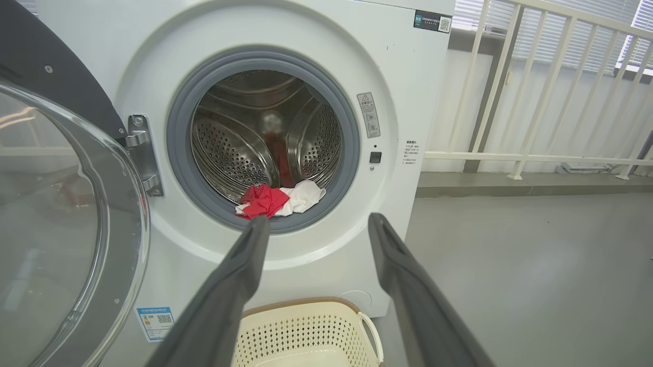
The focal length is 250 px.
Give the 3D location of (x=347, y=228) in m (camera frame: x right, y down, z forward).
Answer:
(0.044, 0.071, 0.539)

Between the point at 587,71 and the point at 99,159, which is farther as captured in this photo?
the point at 587,71

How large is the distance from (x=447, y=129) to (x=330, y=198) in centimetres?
135.3

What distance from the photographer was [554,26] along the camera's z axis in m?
1.320

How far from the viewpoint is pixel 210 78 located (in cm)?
37.6

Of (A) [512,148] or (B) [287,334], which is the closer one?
(B) [287,334]

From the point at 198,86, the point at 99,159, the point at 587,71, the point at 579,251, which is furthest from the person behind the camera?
the point at 587,71

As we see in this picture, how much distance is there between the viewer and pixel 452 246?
1032 mm

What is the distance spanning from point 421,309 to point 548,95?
2047 millimetres

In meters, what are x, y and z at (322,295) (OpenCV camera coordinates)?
(-0.011, 0.236, 0.588)

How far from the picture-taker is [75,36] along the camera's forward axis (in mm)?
309

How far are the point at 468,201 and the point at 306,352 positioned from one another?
1.298m

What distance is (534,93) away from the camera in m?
1.521

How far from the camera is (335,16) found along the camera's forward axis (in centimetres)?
35.9

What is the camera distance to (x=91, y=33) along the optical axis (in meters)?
0.312

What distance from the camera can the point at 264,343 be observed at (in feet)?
1.825

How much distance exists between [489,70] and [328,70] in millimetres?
1574

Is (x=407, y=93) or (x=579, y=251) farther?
(x=579, y=251)

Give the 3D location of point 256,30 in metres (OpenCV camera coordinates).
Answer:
(-0.105, -0.249, 0.364)

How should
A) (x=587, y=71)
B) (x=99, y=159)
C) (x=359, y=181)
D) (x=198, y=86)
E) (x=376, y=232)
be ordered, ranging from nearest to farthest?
1. (x=376, y=232)
2. (x=99, y=159)
3. (x=198, y=86)
4. (x=359, y=181)
5. (x=587, y=71)

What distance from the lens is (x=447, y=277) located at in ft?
2.834

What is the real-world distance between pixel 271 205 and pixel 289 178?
0.313m

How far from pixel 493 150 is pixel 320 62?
5.755 ft
